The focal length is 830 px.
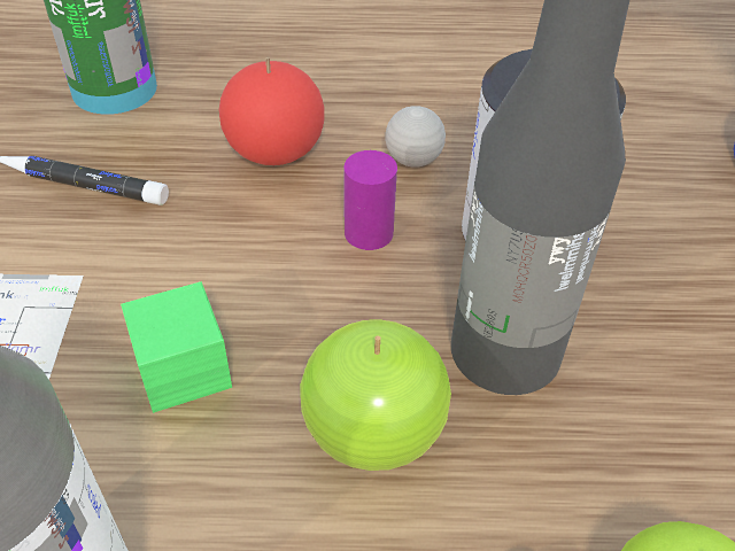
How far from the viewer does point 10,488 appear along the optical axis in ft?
0.74

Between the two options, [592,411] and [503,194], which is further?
[592,411]

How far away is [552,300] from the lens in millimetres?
372

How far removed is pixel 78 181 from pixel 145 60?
0.358 ft

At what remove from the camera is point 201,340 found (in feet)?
1.30

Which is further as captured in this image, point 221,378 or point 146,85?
point 146,85

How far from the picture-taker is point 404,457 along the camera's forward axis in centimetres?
36.6

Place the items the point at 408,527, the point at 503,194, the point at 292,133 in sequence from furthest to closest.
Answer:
the point at 292,133, the point at 408,527, the point at 503,194

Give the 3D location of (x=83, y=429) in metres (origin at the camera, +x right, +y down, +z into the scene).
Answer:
(-0.140, 0.076, 0.408)

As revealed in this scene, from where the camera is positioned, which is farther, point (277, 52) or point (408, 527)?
point (277, 52)

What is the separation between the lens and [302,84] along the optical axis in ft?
1.68

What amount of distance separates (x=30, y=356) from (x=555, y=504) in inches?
10.97

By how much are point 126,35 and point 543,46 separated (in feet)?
1.12

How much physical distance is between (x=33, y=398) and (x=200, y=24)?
487 mm

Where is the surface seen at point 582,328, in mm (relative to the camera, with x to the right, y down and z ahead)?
(119, 30, 457)

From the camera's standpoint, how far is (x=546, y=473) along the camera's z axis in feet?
1.30

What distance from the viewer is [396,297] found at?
470mm

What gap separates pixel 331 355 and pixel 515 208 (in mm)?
103

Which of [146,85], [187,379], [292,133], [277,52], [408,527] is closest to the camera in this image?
[408,527]

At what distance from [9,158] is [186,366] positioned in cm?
22.8

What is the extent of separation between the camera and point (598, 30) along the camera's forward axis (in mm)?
288

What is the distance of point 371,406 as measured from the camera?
0.35 m

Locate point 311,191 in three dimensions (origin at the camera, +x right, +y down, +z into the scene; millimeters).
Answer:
(-36, -54, 530)
